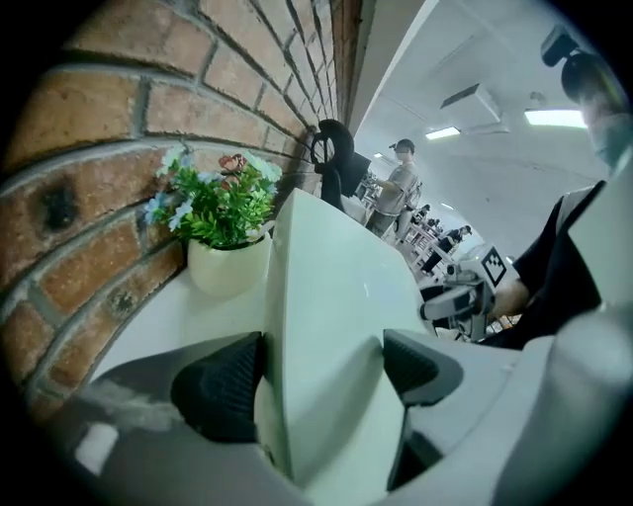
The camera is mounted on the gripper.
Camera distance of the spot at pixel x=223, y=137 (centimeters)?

14.9

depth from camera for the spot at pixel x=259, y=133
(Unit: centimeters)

21.9

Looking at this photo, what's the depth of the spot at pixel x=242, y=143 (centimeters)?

19.5

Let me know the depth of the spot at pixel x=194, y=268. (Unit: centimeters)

15.7

